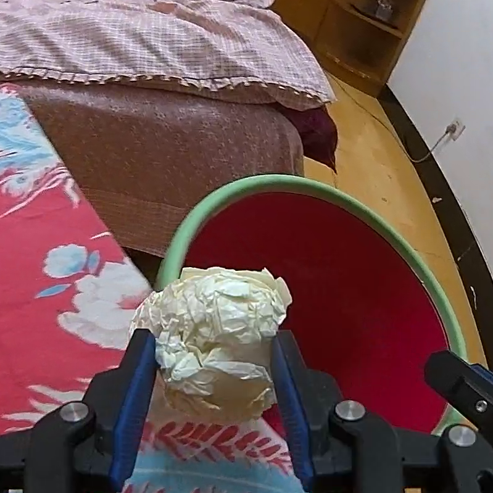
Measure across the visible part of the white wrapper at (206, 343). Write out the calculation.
True span ≈ 5.1 cm
Edge pixels: (194, 417), (219, 268)
Apparent span = √((219 - 194)² + (417 - 268)²) = 151 px
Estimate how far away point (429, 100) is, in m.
1.52
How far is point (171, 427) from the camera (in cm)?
15.2
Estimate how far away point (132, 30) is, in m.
0.53
